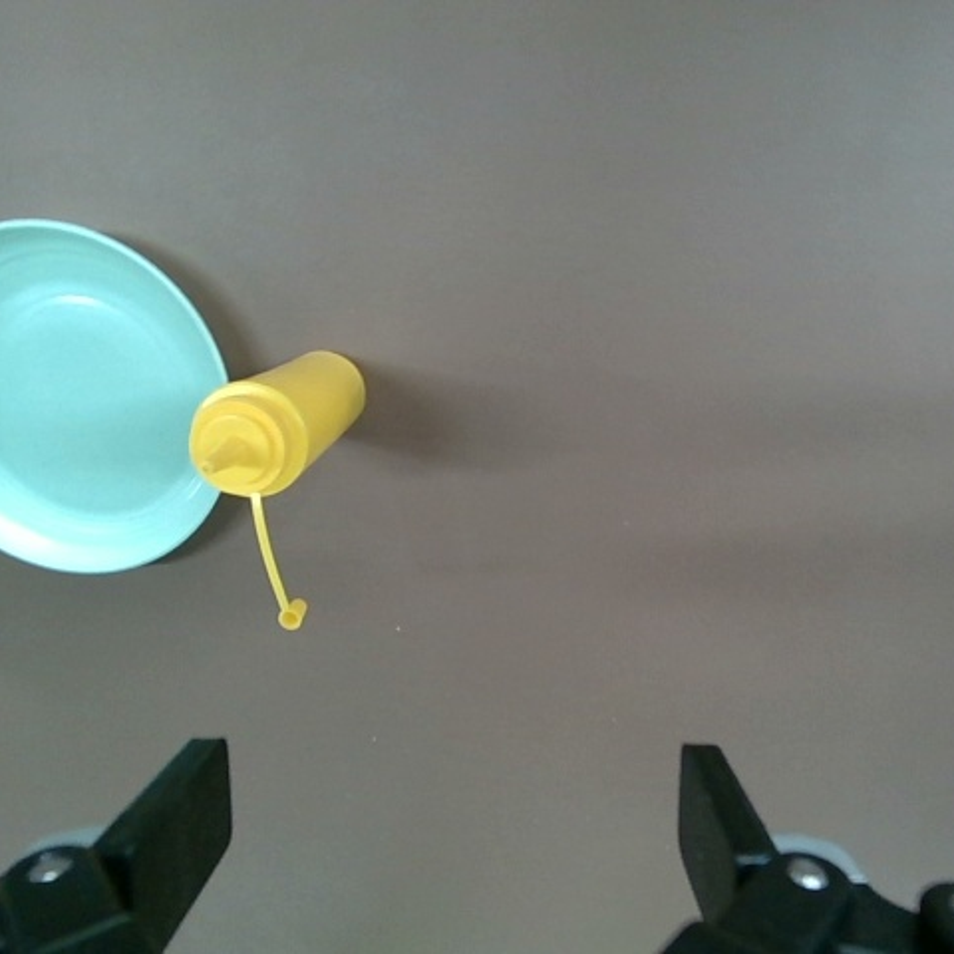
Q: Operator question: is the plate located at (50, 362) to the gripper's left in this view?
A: Yep
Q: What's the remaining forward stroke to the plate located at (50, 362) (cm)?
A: 29.2 cm
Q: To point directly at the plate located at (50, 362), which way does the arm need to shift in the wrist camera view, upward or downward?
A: Up
